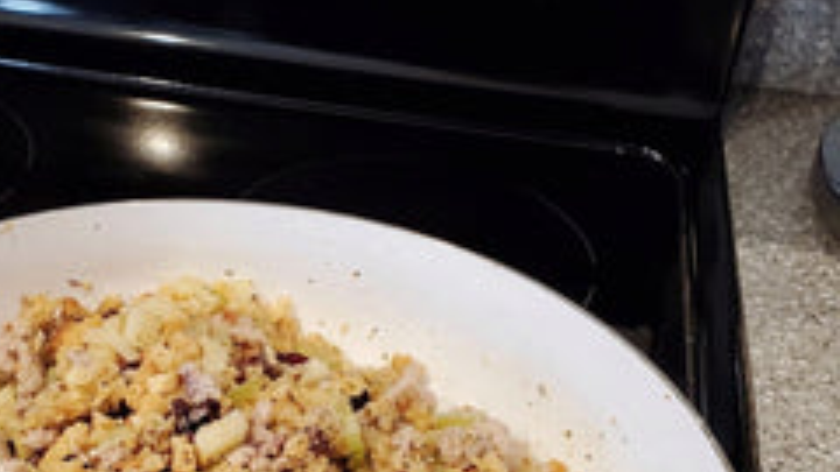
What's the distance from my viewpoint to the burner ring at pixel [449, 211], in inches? ~33.6 in
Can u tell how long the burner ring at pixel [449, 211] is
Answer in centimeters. ~13.9 cm
